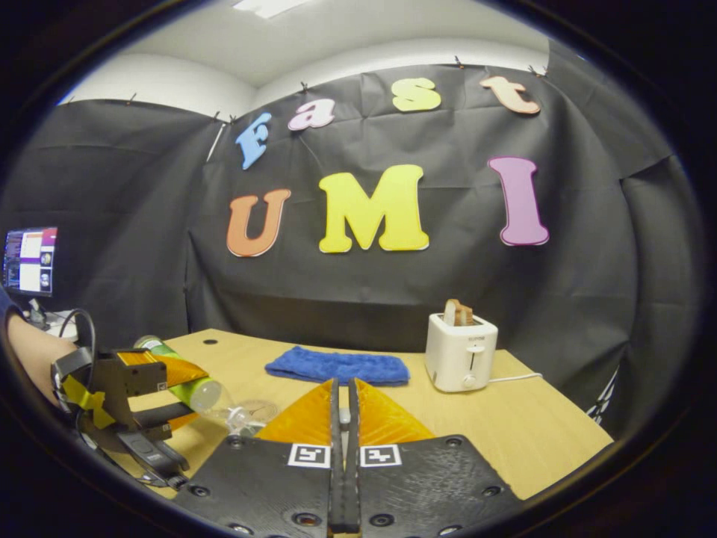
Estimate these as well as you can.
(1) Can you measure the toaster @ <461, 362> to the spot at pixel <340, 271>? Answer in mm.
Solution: 464 millimetres
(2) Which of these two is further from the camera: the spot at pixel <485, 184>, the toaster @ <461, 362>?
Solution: the spot at pixel <485, 184>
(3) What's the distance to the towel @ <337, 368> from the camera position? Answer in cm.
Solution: 54.2 centimetres
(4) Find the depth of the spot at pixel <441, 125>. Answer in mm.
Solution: 663 millimetres
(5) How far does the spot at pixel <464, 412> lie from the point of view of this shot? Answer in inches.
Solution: 13.0 inches
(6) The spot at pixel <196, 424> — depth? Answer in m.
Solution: 0.250 metres
